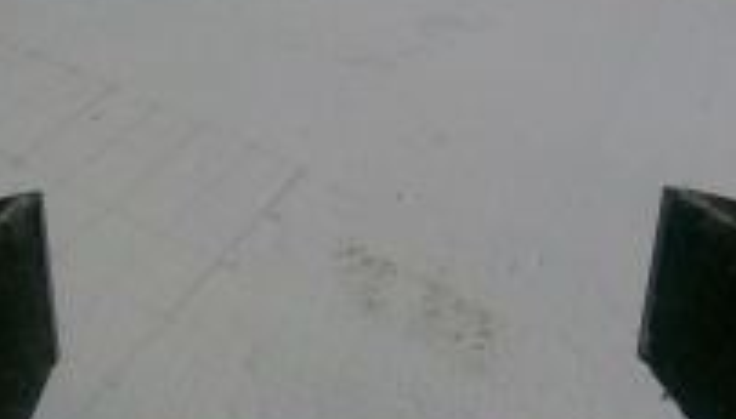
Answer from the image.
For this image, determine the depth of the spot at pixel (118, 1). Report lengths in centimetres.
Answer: 31.5 cm.
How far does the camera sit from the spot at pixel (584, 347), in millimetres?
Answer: 213 mm.
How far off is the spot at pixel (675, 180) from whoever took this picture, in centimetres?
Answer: 26.9 cm.
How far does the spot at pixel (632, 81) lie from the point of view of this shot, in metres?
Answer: 0.310 m.
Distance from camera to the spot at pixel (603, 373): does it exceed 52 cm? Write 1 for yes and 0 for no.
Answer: 0
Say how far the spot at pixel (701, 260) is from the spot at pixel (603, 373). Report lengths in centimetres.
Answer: 12.0 cm.
